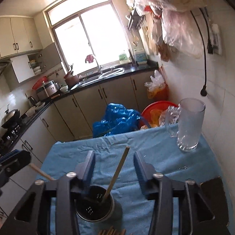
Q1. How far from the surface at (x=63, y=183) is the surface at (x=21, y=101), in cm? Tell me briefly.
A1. That's roughly 191.4 centimetres.

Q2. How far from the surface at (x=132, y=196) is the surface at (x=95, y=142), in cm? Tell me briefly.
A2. That's roughly 27.9 centimetres.

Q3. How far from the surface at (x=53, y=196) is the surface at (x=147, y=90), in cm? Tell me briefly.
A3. That's roughly 112.5 centimetres.

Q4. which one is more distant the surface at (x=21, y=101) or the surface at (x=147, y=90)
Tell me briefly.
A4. It would be the surface at (x=21, y=101).

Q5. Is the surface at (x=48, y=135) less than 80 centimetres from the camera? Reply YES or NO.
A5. NO

